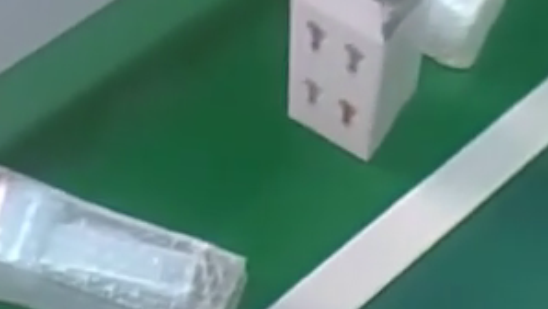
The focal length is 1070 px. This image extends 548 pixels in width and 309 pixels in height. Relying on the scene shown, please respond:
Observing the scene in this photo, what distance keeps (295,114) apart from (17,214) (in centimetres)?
20.9

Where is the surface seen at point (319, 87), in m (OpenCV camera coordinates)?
(0.032, -0.048, 0.758)

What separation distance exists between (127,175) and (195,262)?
0.14 m

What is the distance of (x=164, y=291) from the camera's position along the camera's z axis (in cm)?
69.8

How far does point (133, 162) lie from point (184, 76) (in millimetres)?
77

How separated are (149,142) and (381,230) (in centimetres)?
19.3

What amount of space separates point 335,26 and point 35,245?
9.58 inches

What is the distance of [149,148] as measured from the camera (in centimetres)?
82.5

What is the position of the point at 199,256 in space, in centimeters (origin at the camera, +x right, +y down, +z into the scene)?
(-4.9, 6.7, 71.5)

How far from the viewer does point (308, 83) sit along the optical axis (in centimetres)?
76.6

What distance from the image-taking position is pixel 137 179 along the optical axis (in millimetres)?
827

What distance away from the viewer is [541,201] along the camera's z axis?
784 mm

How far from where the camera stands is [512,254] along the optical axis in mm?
771

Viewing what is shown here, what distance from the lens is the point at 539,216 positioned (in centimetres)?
78.2

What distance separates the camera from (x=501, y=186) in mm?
781

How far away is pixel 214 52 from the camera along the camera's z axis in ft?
2.69

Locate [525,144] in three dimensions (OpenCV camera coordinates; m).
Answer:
(0.190, -0.007, 0.796)
